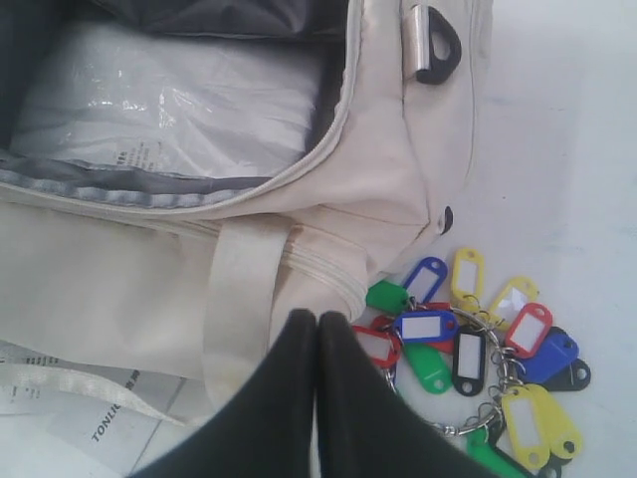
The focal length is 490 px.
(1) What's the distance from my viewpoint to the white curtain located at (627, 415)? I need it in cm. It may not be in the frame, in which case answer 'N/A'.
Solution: N/A
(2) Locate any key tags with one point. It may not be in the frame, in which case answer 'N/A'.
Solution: (478, 349)
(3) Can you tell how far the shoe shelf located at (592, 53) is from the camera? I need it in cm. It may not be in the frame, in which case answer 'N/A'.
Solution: N/A
